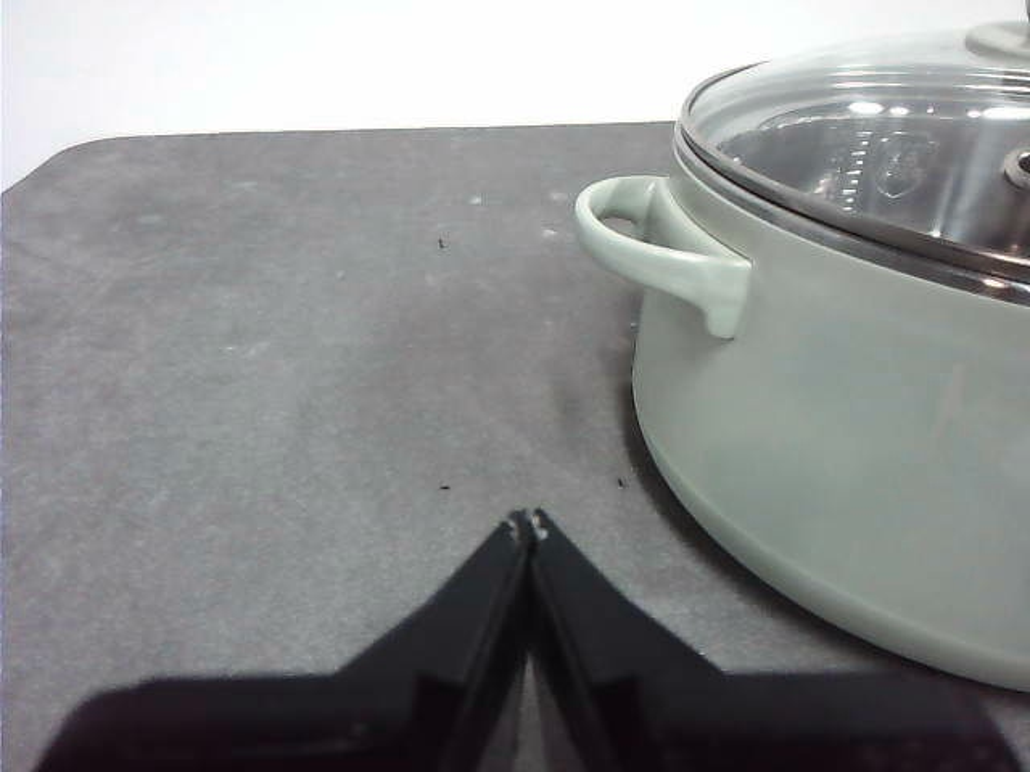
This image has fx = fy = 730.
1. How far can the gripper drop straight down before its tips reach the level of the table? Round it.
4 in
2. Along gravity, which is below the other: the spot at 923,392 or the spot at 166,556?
The spot at 166,556
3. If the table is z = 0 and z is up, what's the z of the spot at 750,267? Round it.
5 in
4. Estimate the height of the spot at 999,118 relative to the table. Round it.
5 in
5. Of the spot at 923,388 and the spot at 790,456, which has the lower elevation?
The spot at 790,456
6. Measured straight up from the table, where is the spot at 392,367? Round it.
0 in
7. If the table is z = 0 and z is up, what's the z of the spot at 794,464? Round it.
3 in
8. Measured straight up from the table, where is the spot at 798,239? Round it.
5 in
